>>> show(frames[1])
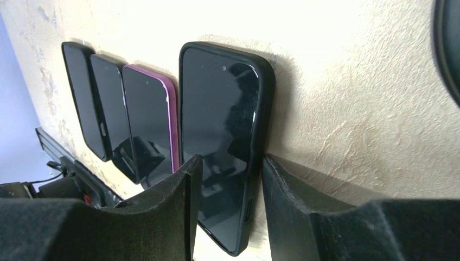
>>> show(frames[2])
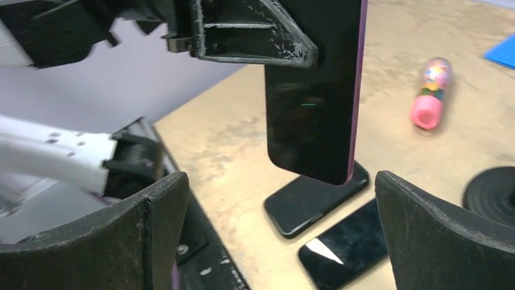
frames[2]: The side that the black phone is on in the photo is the right.
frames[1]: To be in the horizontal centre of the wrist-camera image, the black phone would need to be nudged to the right.
